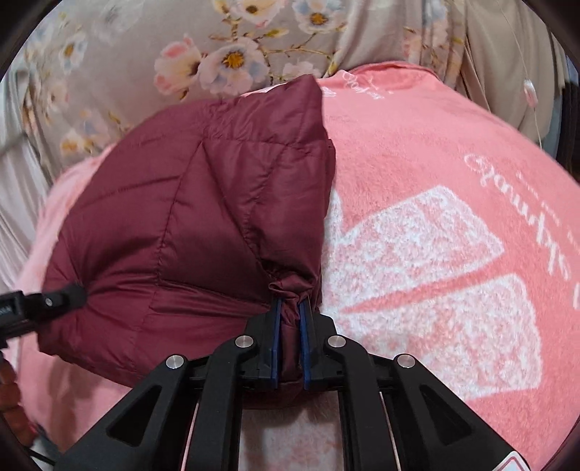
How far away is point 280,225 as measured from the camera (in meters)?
0.11

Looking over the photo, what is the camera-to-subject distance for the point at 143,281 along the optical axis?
11.6 centimetres

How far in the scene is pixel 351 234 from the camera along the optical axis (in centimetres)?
16.2

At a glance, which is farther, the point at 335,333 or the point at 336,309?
the point at 336,309

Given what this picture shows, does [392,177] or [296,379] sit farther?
[392,177]

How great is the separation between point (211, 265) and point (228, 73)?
709mm

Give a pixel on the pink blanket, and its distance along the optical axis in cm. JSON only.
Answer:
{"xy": [435, 180], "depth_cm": 18.3}

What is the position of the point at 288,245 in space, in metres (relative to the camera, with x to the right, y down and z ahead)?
(-0.001, 0.001, 0.110)

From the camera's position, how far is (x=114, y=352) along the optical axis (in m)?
0.10

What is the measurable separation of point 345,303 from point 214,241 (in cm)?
8.2

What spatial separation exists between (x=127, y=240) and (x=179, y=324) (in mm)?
65

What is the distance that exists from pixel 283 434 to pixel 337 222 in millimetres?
150

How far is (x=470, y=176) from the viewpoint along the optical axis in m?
0.18

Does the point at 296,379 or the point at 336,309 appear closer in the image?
the point at 296,379

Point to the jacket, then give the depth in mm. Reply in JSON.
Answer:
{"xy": [181, 216], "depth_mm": 119}

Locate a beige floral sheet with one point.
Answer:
(163, 54)

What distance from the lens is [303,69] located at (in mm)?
577

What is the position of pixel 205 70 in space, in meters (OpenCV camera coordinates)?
(-0.263, -0.529, 0.501)

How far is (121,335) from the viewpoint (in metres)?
0.10

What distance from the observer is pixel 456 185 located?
0.17 meters
